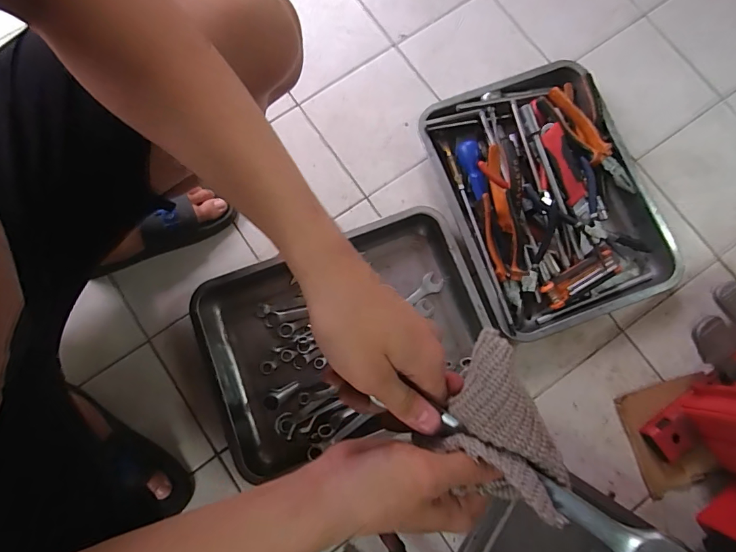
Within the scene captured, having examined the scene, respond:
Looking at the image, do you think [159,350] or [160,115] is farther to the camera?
[159,350]

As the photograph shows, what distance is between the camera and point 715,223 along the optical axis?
674mm

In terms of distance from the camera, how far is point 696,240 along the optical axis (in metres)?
0.668

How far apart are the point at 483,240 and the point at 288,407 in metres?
0.383

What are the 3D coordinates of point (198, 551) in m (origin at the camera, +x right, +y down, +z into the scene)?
(-0.102, 0.166, 0.252)

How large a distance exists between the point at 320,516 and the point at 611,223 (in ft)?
2.107

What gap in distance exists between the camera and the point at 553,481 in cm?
25.2

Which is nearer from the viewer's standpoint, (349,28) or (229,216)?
(229,216)

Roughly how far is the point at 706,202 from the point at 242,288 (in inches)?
29.67

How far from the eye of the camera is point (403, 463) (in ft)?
0.795

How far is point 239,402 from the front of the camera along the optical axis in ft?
1.989

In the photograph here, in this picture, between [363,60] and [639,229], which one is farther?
[363,60]

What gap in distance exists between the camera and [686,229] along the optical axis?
2.198 ft

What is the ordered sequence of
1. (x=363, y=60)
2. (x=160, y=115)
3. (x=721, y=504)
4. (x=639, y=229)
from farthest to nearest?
(x=363, y=60) > (x=639, y=229) > (x=721, y=504) > (x=160, y=115)

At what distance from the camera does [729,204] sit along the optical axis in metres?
0.681

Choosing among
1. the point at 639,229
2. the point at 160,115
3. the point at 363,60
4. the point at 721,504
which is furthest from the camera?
the point at 363,60

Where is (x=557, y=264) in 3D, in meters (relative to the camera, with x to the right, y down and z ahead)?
(0.292, -0.018, 0.642)

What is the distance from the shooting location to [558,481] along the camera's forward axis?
0.253 meters

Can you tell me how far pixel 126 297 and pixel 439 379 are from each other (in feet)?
1.866

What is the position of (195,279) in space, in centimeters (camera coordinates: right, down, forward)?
(-27.1, 0.6, 65.7)

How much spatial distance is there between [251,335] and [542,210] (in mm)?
473

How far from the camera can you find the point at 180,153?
268 mm

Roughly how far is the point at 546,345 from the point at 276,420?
1.391ft
